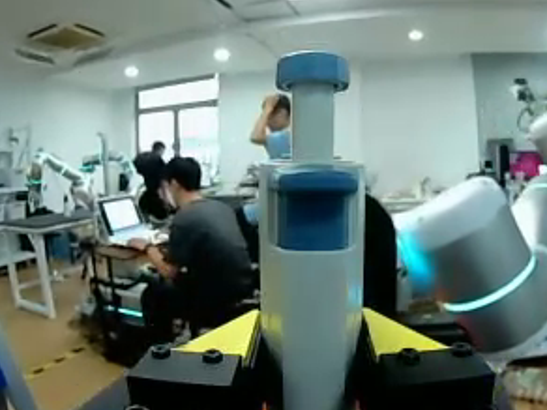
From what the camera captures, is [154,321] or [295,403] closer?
[295,403]

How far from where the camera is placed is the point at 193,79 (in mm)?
5760

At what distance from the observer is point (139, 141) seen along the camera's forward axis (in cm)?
623.2

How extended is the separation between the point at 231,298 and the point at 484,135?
441.3 centimetres

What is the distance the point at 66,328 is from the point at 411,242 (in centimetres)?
296.6

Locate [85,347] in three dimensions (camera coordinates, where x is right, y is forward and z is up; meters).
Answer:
(-1.263, 2.334, -0.970)

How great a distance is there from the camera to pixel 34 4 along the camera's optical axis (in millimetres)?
2666

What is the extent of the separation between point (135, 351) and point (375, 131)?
4061 mm

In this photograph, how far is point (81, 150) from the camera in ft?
17.924

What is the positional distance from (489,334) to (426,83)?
17.207 ft

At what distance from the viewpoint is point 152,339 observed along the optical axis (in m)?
2.300

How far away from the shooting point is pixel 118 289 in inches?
104.00

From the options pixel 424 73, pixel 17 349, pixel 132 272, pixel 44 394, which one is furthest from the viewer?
pixel 424 73

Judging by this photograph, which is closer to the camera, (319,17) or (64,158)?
(319,17)

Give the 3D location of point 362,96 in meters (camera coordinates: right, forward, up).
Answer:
(1.190, 5.109, 1.453)

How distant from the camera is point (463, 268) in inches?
12.32

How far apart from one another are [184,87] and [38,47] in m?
2.483

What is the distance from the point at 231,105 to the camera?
5681mm

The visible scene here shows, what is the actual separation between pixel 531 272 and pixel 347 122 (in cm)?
508.7

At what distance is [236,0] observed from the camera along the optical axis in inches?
129.41

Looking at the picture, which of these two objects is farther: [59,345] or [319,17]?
[319,17]

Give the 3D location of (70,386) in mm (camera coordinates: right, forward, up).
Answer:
(-1130, 1829, -1021)

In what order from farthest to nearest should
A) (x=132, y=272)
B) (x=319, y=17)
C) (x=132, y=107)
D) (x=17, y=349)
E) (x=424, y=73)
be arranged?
1. (x=132, y=107)
2. (x=424, y=73)
3. (x=319, y=17)
4. (x=132, y=272)
5. (x=17, y=349)
